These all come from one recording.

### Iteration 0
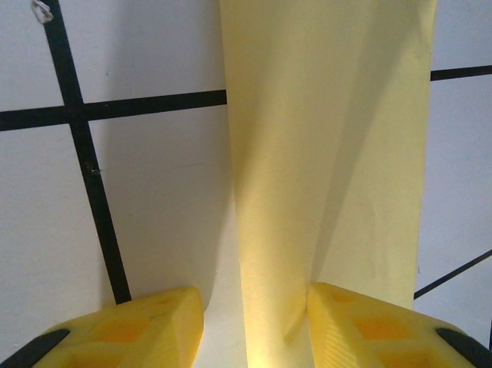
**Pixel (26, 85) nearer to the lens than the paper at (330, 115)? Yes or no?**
yes

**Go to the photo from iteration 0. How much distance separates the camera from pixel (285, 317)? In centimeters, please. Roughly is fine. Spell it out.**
eleven centimetres


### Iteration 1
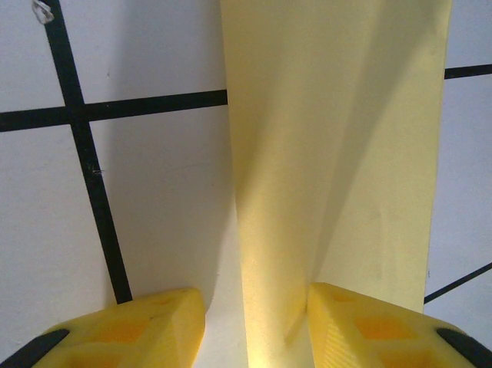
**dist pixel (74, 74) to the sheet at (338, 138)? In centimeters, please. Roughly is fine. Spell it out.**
seven centimetres

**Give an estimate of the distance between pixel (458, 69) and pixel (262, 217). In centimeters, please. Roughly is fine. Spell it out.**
ten centimetres


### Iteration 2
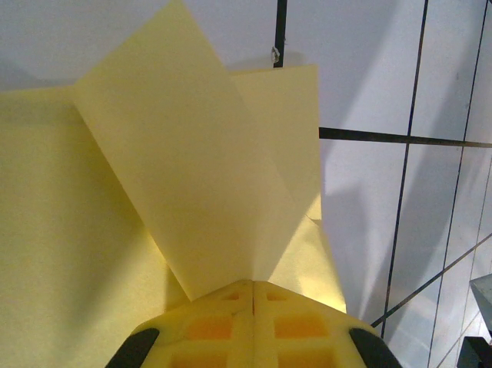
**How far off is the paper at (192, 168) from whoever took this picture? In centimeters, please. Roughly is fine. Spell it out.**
seven centimetres

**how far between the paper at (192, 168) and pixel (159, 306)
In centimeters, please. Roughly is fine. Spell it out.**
four centimetres

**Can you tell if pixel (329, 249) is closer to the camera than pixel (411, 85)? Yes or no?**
yes


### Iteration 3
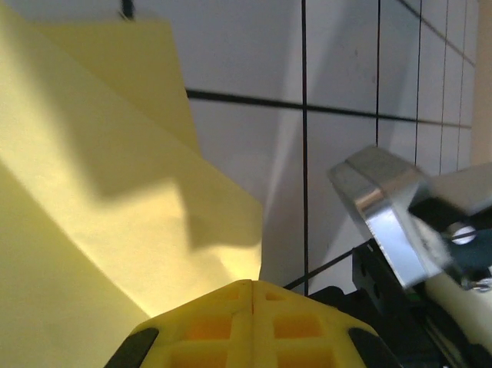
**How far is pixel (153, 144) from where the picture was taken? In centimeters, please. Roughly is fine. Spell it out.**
eleven centimetres

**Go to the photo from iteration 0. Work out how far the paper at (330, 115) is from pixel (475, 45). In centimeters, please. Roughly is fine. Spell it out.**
nine centimetres

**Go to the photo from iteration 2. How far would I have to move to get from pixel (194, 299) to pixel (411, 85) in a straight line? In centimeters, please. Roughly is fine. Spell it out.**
fourteen centimetres


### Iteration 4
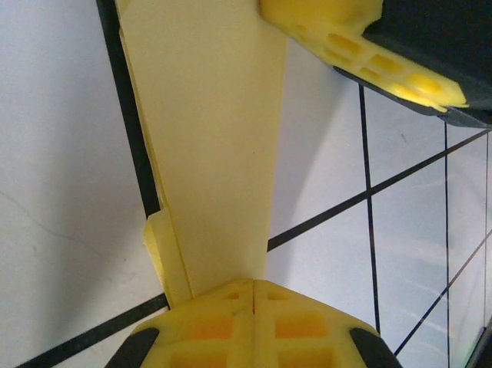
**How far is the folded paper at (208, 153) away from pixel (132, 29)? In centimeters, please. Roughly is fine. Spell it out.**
three centimetres

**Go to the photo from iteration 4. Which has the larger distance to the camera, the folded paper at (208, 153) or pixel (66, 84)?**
the folded paper at (208, 153)


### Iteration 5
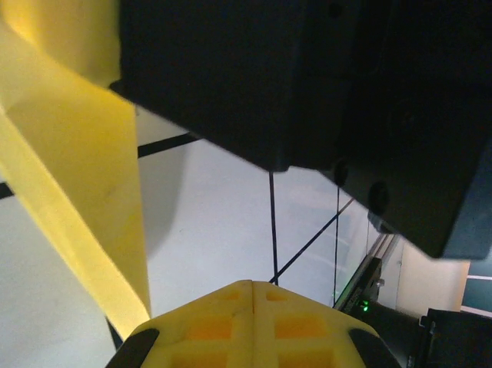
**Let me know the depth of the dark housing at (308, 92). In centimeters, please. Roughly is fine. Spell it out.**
six centimetres

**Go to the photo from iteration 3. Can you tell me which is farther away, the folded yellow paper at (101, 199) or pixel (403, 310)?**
pixel (403, 310)

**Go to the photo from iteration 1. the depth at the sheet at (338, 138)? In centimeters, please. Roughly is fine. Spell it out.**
ten centimetres

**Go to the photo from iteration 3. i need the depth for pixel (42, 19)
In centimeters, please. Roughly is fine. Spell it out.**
eight centimetres

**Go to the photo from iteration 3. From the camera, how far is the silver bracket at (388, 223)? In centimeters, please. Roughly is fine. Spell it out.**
nine centimetres

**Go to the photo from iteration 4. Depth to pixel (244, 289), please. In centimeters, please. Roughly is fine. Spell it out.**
eight centimetres

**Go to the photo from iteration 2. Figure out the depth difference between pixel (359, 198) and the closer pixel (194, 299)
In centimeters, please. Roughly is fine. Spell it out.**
five centimetres

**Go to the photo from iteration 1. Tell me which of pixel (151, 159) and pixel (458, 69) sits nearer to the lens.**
pixel (151, 159)

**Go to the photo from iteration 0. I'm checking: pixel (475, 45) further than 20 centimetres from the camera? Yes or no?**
no

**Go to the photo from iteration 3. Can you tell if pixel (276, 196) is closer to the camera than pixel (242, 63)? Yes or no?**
no

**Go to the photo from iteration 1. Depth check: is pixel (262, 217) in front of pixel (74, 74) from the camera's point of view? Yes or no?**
no

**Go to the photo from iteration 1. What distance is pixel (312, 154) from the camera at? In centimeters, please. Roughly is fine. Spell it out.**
nine centimetres

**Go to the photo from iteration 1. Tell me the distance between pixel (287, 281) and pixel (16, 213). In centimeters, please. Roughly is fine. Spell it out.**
eight centimetres

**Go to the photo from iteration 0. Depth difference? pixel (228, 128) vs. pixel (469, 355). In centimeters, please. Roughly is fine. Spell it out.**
three centimetres

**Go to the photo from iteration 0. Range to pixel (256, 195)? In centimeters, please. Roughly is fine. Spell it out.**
nine centimetres

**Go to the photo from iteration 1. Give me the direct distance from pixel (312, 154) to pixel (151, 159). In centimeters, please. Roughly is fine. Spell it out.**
five centimetres

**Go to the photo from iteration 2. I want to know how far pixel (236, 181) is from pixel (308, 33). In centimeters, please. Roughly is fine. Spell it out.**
five centimetres

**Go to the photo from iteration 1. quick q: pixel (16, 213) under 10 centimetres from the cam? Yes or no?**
yes

